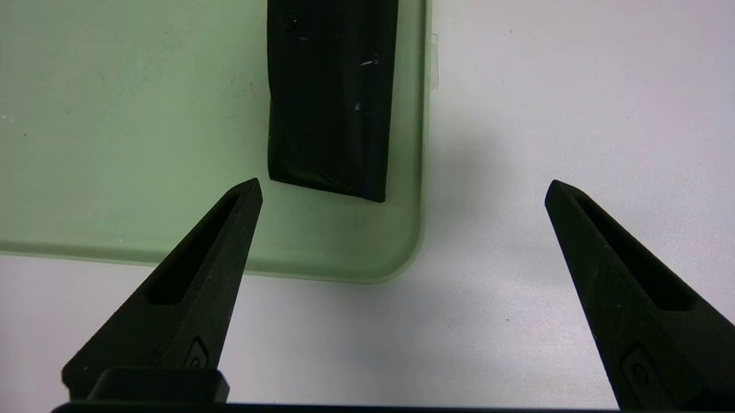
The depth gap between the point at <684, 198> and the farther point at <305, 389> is 5 centimeters.
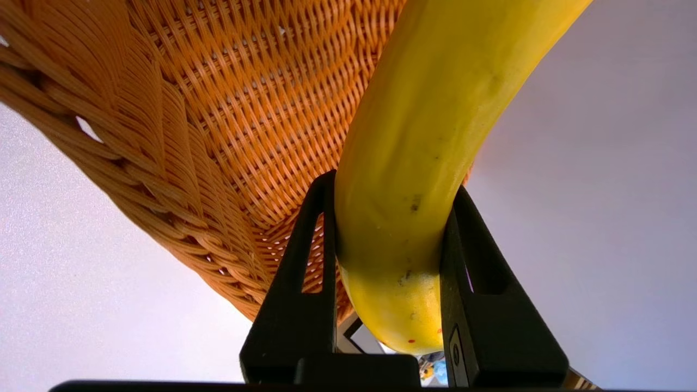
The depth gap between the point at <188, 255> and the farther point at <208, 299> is 15 centimeters.
